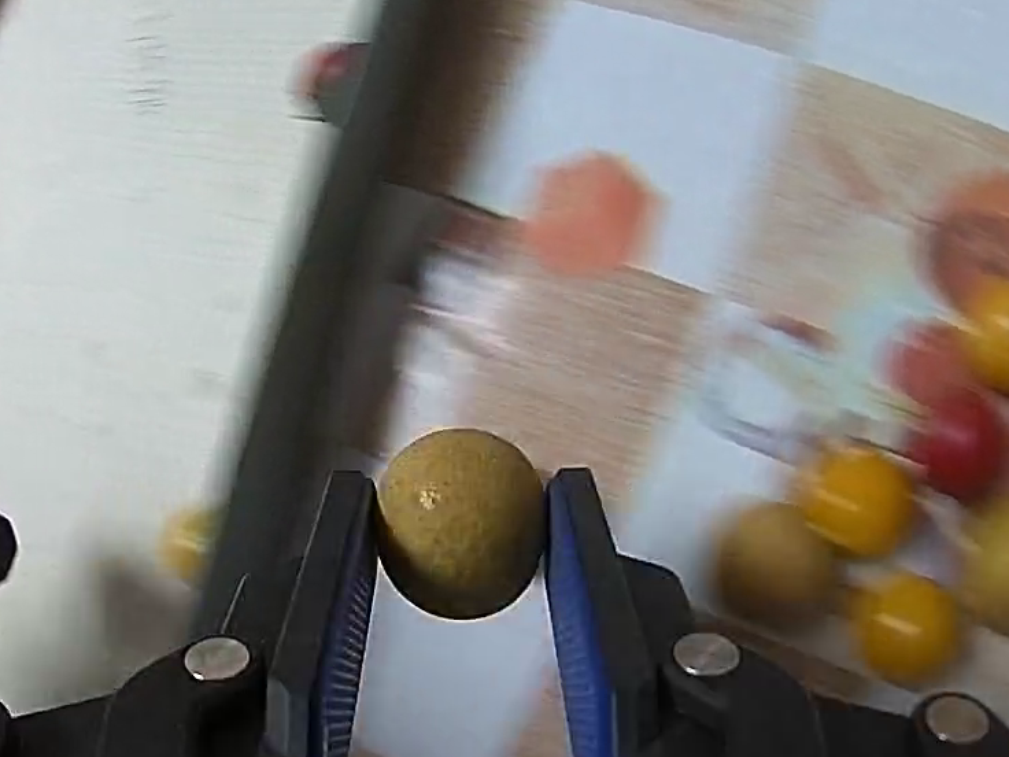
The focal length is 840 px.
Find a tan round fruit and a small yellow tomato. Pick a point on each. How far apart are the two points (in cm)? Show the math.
Tan round fruit: pixel (457, 498), depth ≈ 10.9 cm
Small yellow tomato: pixel (860, 503), depth ≈ 14.5 cm
Difference across the image ≈ 7.9 cm
Depth difference = 14.5 - 10.9 = 3.6 cm
Distance = √(difference across the image² + depth difference²) = √(7.9² + 3.6²) = 8.7 cm
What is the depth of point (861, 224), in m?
0.175
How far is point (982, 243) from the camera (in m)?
0.164
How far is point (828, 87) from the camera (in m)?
0.186
